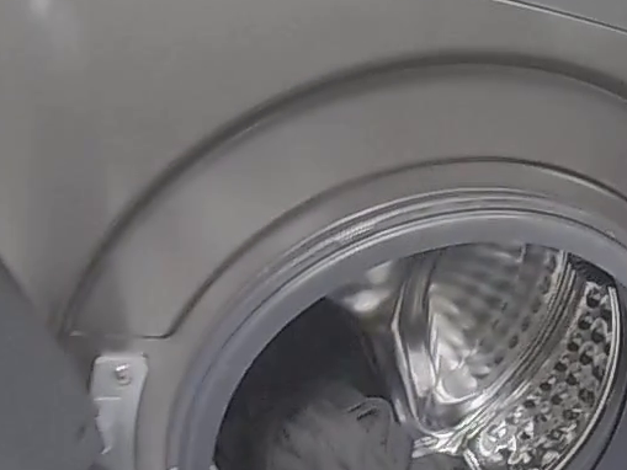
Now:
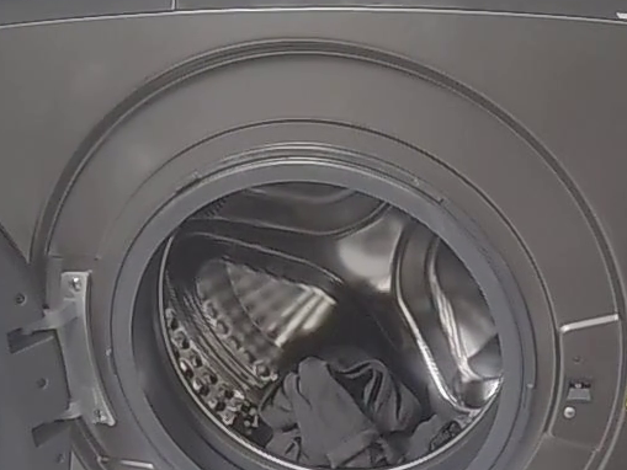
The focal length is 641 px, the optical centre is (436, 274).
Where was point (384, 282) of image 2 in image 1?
[371, 304]
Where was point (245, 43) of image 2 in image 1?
[498, 48]
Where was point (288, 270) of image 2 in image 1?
hidden
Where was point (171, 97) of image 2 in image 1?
[351, 102]
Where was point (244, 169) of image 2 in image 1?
[451, 220]
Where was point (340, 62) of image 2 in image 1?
[598, 96]
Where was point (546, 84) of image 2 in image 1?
out of view
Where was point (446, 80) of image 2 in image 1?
out of view
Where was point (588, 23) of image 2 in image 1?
out of view
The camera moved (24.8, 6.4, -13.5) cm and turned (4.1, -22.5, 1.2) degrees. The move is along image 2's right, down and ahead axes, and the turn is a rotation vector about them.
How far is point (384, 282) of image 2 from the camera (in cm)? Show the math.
Match in image 1: (371, 304)
Lens distortion: small
Corrected for the turn = (371, 304) rotated by (-4.1, 22.5, -1.2) degrees = (630, 352)
Parallax in x = 630 − 384 = 246 px
Pixels from centre = 630 − 436 = 194 px
Depth = (focal length × move right − pixels from centre × move ahead) ÷ parallax = (641 × 24.8 − 194 × (-13.5)) ÷ 246 = (15896.8 − (-2619)) ÷ 246 = 18515.8 ÷ 246 = 75.3 cm
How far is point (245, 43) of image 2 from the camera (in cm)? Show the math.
Match in image 1: (498, 48)
Lens distortion: too large to triangulate
Estimated depth ≈ 38.2 cm
